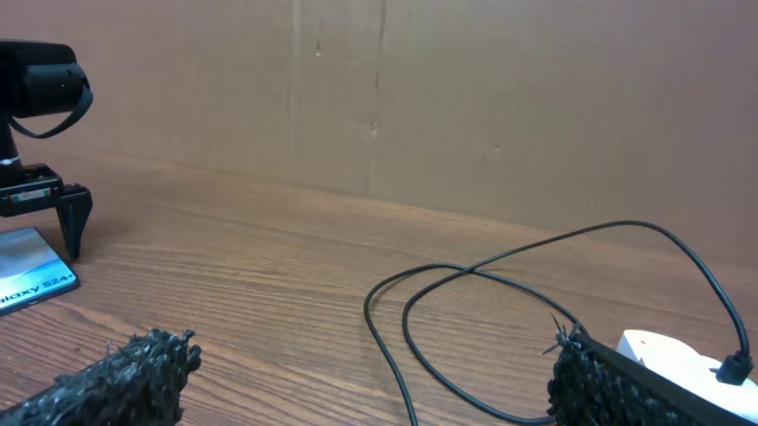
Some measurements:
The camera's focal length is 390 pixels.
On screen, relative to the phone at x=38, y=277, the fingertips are lower.
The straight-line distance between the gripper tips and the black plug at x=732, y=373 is 31 centimeters.
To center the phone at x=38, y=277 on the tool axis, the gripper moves 34 centimeters left and 15 centimeters down.
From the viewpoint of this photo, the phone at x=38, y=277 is 38 centimeters away.
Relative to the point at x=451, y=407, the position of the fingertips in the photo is higher.
